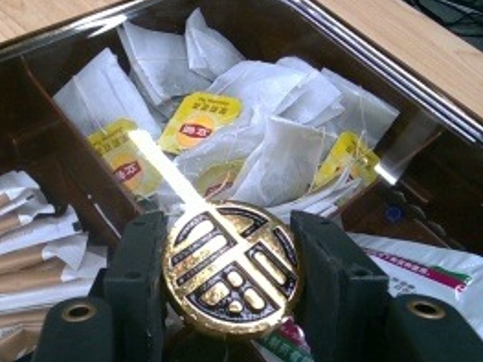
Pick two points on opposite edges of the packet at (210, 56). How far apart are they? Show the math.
Actual span ≈ 2.9 cm
Opposite edges: (185, 29), (224, 71)
Span in the image = √((224 − 185)² + (71 − 29)²) = 57 px
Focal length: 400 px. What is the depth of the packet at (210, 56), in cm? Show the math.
Depth = focal length × actual span / span in the image = 400 × 2.9 / 57 = 20.4 cm
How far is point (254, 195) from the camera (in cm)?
15.0
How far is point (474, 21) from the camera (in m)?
1.444
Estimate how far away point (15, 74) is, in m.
0.160
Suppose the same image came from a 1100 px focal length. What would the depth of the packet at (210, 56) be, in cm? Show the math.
Depth = focal length × actual span / span in the image = 1100 × 2.9 / 57 = 56.0 cm
